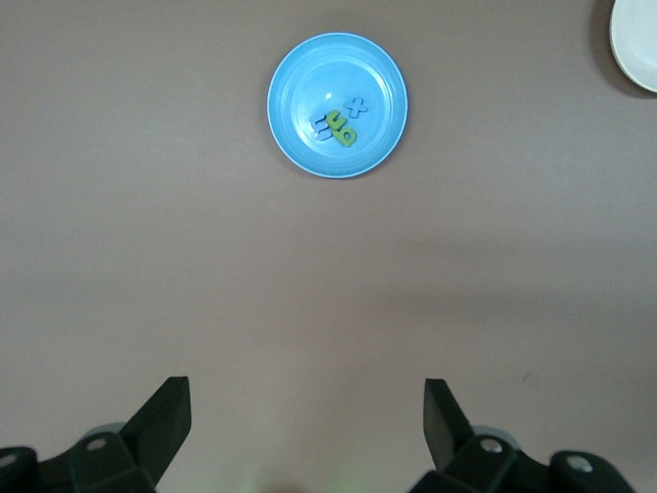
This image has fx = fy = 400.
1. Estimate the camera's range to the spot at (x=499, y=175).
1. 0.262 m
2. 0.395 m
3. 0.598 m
3. 0.598 m
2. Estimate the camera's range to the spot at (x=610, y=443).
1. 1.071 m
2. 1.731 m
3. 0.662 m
3. 0.662 m
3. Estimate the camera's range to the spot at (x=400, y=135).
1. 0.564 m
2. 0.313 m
1. 0.564 m
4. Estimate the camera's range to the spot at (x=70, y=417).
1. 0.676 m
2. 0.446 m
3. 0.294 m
1. 0.676 m
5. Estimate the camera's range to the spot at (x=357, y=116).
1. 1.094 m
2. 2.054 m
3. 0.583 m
3. 0.583 m
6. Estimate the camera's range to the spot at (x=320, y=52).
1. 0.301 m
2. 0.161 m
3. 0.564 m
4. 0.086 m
3. 0.564 m
